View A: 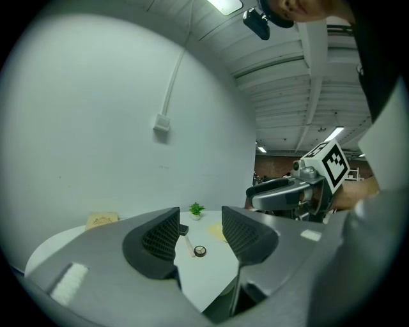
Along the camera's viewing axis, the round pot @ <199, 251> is 12 inches out.
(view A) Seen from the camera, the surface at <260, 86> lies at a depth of 51 inches.
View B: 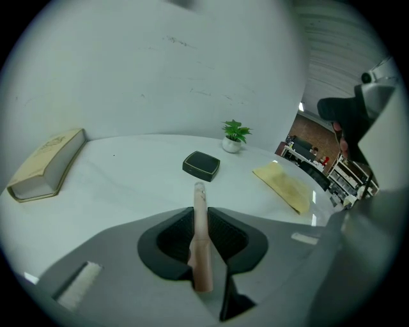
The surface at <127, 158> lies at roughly 7 inches from the camera.
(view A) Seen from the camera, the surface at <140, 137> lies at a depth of 19 inches.
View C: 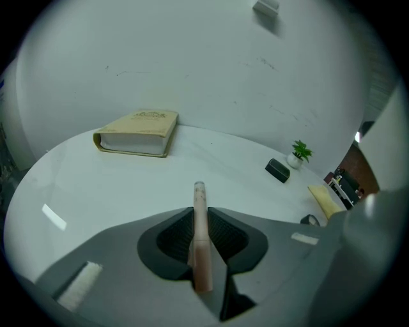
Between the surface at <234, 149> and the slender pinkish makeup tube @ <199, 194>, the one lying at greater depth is the surface at <234, 149>.
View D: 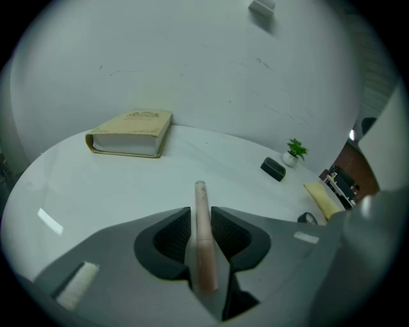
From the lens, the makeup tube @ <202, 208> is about 4 inches away.
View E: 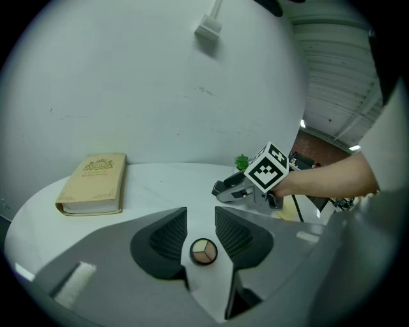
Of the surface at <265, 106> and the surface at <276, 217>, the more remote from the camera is the surface at <265, 106>.
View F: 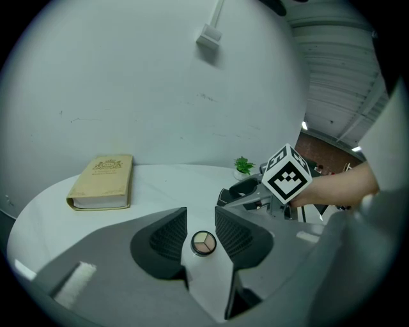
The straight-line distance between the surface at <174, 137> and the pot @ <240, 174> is 13 inches.
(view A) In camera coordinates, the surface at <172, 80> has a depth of 22 inches.
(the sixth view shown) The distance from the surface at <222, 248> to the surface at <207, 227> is 2 inches.
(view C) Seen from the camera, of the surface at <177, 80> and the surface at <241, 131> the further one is the surface at <241, 131>.
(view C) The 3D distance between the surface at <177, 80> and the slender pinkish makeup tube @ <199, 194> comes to 14 inches.
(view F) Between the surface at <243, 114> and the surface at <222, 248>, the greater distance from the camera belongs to the surface at <243, 114>.
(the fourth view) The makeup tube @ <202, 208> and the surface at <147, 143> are 5 inches apart.
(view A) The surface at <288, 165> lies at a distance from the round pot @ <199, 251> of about 246 inches.
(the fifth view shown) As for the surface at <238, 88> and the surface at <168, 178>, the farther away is the surface at <238, 88>.
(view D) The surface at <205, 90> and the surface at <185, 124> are 6 inches apart.
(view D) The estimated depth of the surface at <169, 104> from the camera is 12 inches.
